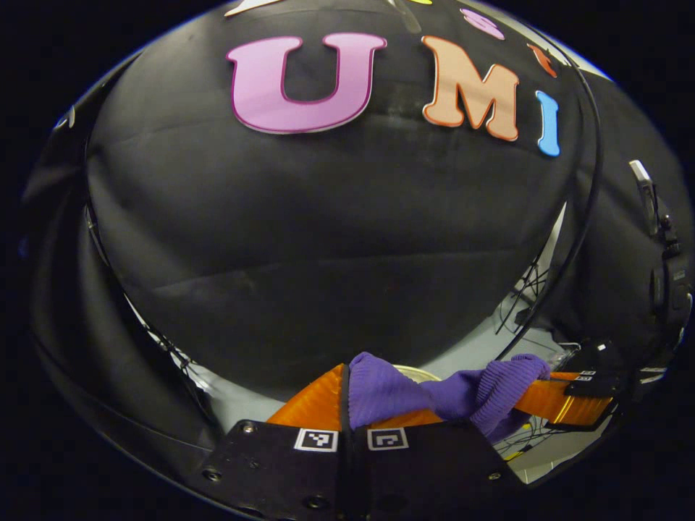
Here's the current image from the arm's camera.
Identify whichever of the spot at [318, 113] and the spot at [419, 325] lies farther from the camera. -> The spot at [419, 325].
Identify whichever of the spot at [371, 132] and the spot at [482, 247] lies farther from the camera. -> The spot at [482, 247].
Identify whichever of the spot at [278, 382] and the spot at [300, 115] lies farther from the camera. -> The spot at [278, 382].
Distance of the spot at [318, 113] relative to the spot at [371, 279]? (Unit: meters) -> 0.411 metres.
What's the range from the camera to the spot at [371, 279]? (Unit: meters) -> 0.526 metres.
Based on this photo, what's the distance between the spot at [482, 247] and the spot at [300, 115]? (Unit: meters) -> 0.550 metres.
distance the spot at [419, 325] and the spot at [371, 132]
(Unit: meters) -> 0.598 metres.
